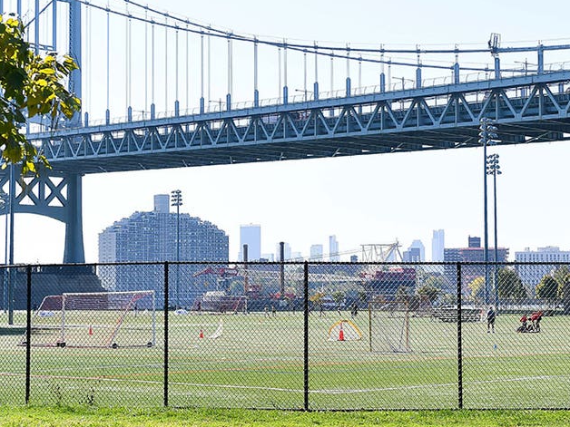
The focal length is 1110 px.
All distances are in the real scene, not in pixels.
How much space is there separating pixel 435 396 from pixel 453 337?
21947 millimetres

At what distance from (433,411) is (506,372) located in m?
9.63

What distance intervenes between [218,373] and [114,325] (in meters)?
18.6

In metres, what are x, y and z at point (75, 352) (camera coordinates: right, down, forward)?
(-6.29, 4.17, 33.70)

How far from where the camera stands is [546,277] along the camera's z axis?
65.3 metres

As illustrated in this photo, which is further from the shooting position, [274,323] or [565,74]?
[565,74]

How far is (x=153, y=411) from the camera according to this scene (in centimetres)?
1517

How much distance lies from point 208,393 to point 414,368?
7.68m

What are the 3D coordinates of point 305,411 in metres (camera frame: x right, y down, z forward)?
(0.28, 2.71, 15.30)

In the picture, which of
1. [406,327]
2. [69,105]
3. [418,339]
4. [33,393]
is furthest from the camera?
[418,339]

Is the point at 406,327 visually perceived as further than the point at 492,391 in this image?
Yes

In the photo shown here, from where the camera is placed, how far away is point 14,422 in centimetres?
1237

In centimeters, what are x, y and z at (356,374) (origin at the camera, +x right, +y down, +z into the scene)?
(156, 353, 2436)

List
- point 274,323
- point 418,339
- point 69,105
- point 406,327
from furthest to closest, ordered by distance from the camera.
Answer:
point 274,323, point 418,339, point 406,327, point 69,105

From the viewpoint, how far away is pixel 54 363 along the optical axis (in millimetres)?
28447

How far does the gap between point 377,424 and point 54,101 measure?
594cm

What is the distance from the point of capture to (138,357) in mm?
30785

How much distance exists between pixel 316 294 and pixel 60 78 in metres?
53.8

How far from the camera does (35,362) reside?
29087 millimetres

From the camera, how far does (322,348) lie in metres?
35.2

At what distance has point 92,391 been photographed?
1976 centimetres

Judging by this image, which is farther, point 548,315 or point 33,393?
point 548,315

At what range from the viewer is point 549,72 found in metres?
77.4
